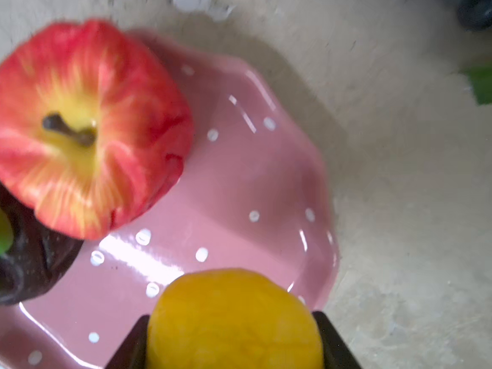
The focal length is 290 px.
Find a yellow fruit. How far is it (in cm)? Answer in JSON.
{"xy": [233, 359], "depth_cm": 6.8}
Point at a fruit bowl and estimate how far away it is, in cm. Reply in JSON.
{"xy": [245, 212], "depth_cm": 15.5}
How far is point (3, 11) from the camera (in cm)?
14.9
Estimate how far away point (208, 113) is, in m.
0.147
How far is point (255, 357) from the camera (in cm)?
6.8
